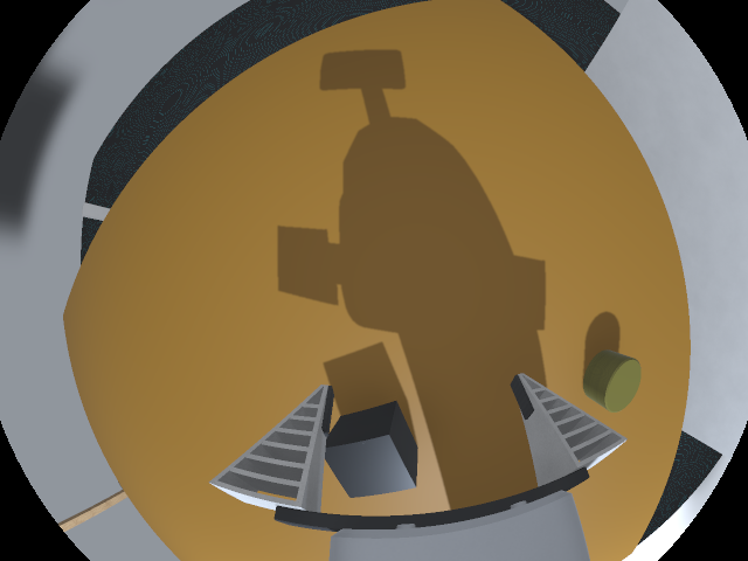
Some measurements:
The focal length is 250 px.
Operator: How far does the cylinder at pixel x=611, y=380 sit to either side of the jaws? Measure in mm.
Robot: 122 mm right or so.
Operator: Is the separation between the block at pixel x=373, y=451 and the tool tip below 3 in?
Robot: yes
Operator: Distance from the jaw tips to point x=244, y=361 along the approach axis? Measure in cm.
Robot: It's 4.6 cm.
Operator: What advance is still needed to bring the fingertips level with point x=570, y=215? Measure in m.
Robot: Approximately 0.067 m.
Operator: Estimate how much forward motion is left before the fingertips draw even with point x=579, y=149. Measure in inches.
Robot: Estimated 3.7 in.
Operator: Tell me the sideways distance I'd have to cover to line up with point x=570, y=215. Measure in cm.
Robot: I'd say 11.0 cm right.
